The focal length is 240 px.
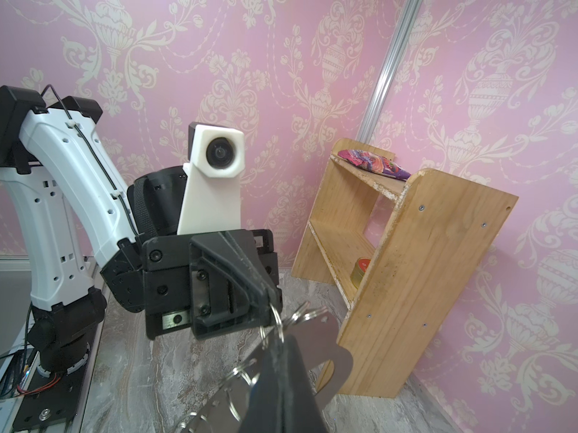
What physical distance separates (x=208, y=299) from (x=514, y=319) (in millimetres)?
648

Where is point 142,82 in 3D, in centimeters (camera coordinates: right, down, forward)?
(-35.1, -30.1, 56.5)

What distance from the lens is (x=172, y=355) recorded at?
0.503m

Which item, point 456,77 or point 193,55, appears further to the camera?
point 456,77

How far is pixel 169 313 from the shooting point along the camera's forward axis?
0.171 m

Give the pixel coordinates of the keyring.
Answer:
(310, 315)

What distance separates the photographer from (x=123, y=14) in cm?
50.1

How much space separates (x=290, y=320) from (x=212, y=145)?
11.8 cm

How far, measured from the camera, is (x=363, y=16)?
723mm

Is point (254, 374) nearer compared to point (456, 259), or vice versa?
point (254, 374)

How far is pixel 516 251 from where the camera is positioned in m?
0.527

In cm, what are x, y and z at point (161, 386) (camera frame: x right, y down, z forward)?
(-23.5, 29.3, 44.8)

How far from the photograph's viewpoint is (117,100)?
558mm

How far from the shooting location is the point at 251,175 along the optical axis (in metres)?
0.781

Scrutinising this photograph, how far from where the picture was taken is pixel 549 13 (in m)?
0.501

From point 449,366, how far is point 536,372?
166 mm

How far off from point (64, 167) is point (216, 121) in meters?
0.455

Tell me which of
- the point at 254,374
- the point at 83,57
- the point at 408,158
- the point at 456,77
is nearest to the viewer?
the point at 254,374
